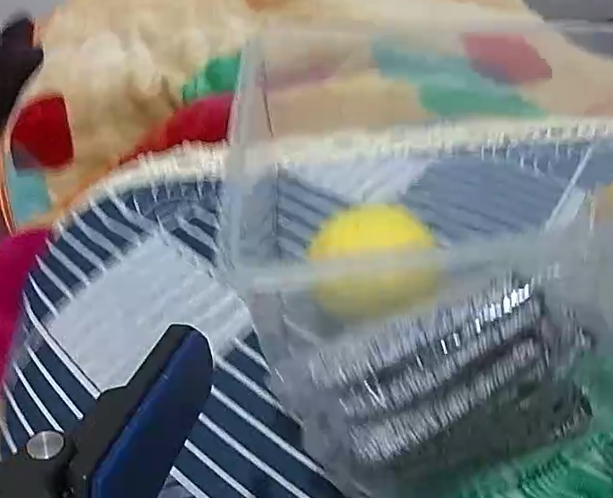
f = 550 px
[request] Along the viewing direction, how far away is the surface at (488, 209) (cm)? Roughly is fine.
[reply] About 24 cm
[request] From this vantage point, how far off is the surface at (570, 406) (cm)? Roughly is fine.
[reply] About 13 cm
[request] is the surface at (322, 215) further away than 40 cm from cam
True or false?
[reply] False
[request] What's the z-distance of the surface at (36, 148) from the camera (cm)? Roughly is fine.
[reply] About 53 cm
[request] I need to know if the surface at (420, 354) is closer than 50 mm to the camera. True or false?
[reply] False
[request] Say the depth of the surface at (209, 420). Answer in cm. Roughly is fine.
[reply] About 18 cm
